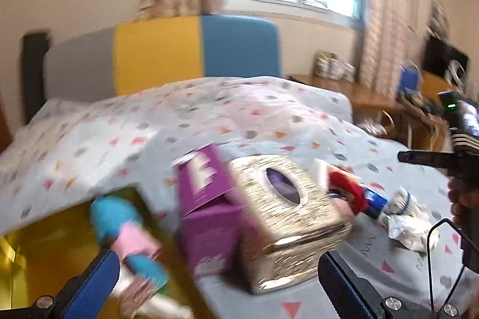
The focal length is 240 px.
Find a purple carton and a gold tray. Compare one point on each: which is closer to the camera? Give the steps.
Purple carton: pixel (208, 211), depth ≈ 23.2 cm
Gold tray: pixel (35, 259), depth ≈ 29.2 cm
Comparison: 23.2 < 29.2
Closer: purple carton
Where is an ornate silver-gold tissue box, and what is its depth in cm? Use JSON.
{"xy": [296, 224], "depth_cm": 23.9}
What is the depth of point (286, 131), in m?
0.619
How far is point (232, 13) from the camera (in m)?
1.095
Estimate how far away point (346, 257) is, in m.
0.310
